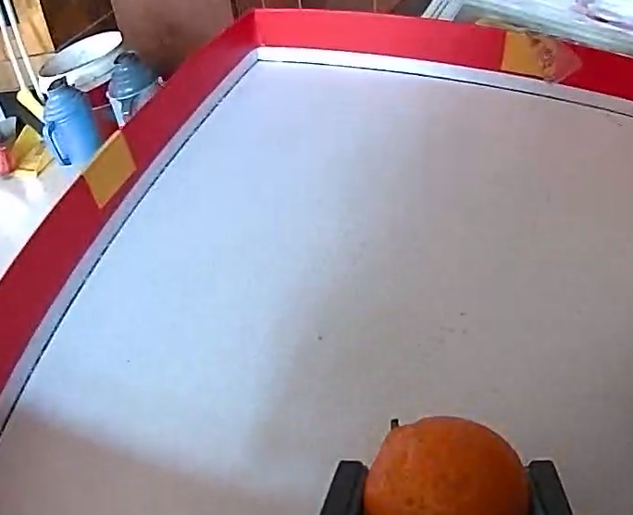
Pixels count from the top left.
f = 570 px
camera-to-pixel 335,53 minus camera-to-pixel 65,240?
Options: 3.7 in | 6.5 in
3.7 in

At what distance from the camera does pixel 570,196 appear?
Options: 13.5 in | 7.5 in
7.5 in

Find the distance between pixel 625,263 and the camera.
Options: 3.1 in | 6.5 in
6.5 in

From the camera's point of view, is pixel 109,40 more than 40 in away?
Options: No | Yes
Yes

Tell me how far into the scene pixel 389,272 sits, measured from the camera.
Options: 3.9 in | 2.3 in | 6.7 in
6.7 in

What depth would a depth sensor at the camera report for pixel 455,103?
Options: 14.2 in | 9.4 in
9.4 in

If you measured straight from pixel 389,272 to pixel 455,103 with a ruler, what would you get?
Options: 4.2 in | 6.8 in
4.2 in

